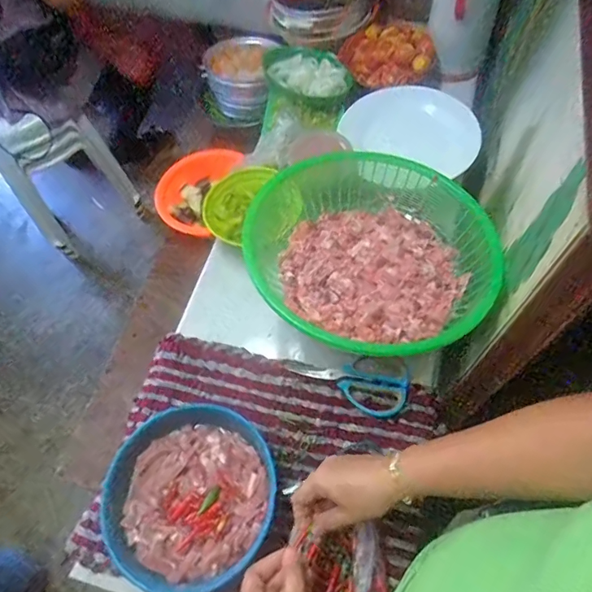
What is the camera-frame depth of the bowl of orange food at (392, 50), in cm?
94.4
